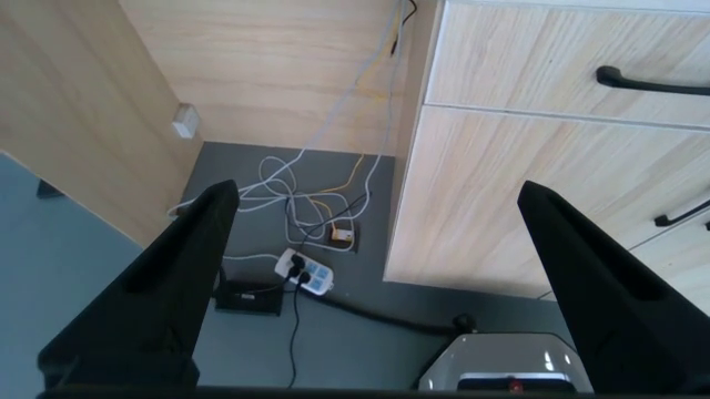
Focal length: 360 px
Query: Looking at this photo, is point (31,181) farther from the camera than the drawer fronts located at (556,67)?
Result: yes
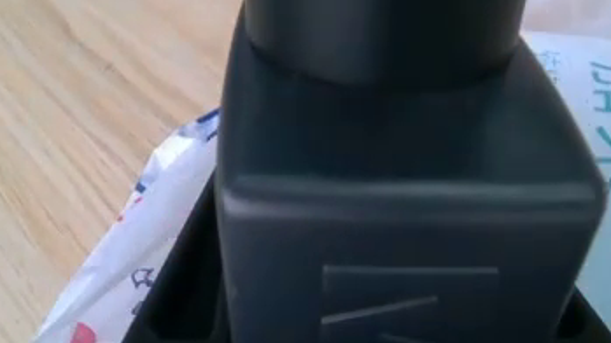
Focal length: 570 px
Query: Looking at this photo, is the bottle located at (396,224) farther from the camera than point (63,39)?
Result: no
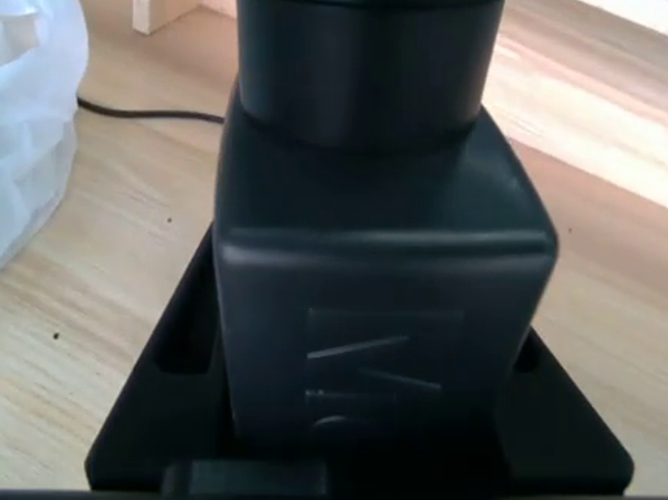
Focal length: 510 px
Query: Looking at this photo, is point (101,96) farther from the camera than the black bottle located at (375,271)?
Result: yes
